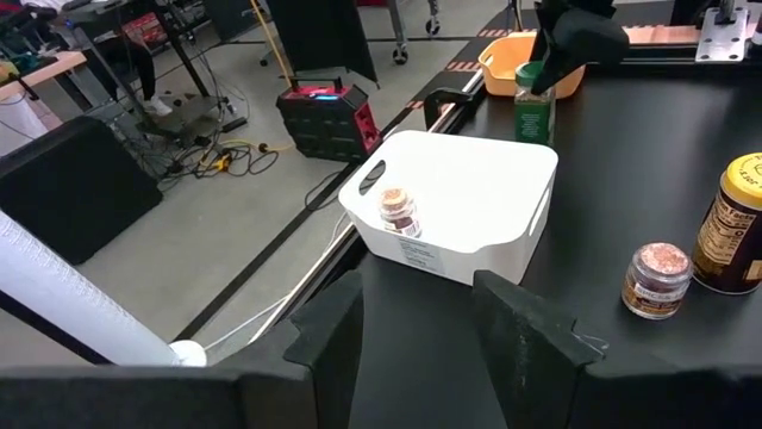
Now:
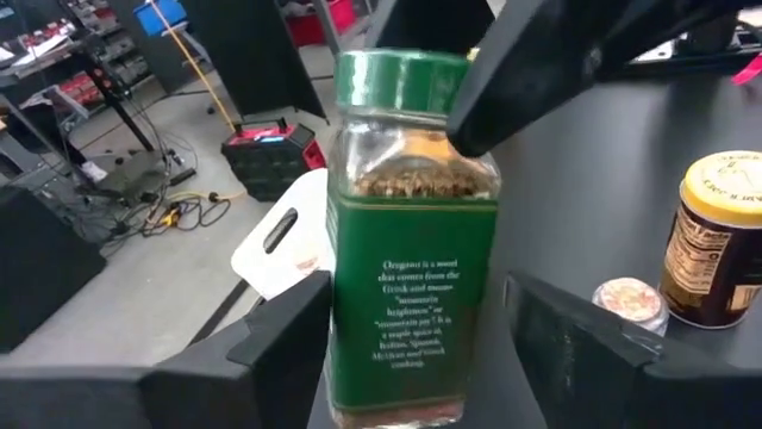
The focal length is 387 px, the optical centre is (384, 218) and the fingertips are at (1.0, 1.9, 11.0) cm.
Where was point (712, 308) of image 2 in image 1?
[730, 276]
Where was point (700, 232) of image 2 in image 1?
[731, 213]
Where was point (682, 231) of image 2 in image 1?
[716, 212]
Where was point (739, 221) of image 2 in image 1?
out of view
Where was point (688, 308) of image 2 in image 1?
[710, 274]
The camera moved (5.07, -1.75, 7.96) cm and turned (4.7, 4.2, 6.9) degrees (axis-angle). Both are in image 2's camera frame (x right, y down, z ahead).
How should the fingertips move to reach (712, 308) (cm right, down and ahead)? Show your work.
Match in image 1: (730, 276)
Lens distortion: small
With the camera's turn undone = (730, 276) rotated by (-4.7, -4.2, -6.9) degrees = (691, 266)
Shift in y = 266 - 308 = -42 px
Pixels from centre = 266 - 218 = 48 px
Depth = (focal length · move down - pixels from centre · move ahead) / shift = (387 · (-1.75) - 48 · 7.96) / (-42) = (-677.25 - 382.08) / (-42) = -1059.33 / (-42) = 25.2 cm
Right of the camera ≈ 21.7 cm
Down from the camera ≈ 5.9 cm
From the fingertips = (right, down, depth) - fingertips = (21.7, 5.9, 25.2) - (1.0, 1.9, 11.0) = (20.7, 4.0, 14.2) cm
Would closing now pinch that exact spot? no
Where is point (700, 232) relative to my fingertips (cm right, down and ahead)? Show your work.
Match in image 1: (731, 213)
Lens distortion: small, but the shift is too small to rely on once the turn is undone
Depth ≈ 21.6 cm
Right of the camera ≈ 17.9 cm
Down from the camera ≈ 0.8 cm
From the fingertips = (right, down, depth) - fingertips = (17.9, 0.8, 21.6) - (1.0, 1.9, 11.0) = (16.9, -1.1, 10.6) cm
Would closing now pinch that exact spot? no
